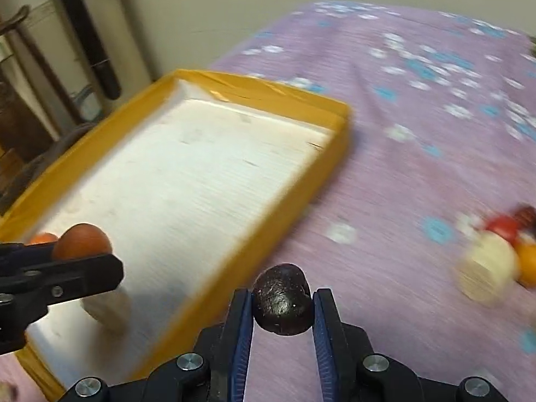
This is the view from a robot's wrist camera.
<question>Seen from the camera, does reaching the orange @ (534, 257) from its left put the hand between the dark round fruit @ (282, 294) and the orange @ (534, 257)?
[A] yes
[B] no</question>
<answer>[A] yes</answer>
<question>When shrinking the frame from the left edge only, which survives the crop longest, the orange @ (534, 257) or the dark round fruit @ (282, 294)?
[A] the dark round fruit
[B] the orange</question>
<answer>[B] the orange</answer>
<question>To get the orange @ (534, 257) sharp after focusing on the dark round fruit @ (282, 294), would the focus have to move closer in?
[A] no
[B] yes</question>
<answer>[A] no</answer>
